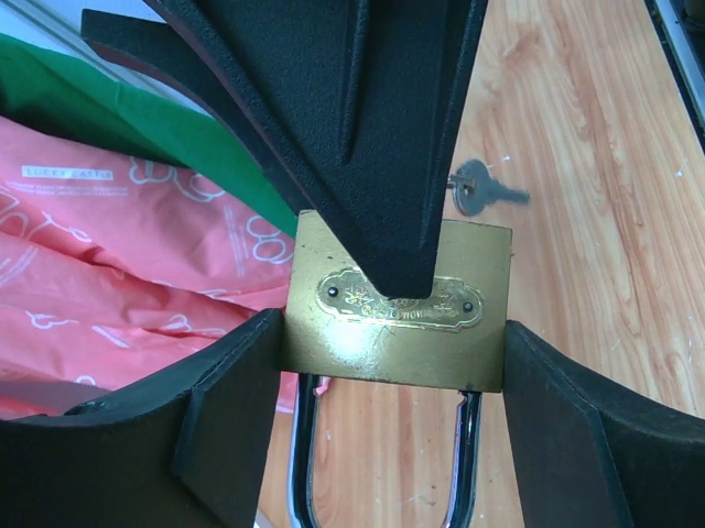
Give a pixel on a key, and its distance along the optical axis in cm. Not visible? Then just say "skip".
(x=476, y=190), 44.4 centimeters
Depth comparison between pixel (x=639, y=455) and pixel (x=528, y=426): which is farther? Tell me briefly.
Looks like pixel (x=528, y=426).
